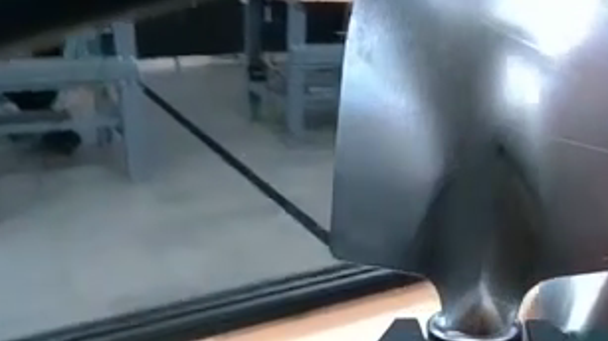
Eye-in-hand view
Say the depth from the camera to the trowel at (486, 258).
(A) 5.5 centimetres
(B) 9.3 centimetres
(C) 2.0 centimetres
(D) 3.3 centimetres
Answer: B
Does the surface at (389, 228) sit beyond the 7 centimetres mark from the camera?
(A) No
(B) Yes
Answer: B
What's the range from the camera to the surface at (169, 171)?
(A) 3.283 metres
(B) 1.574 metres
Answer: A
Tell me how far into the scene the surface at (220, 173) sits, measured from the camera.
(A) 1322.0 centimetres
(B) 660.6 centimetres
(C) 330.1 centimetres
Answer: C
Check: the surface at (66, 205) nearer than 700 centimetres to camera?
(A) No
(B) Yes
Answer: B
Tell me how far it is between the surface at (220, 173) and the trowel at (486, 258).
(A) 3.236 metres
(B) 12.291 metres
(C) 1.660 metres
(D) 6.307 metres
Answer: A
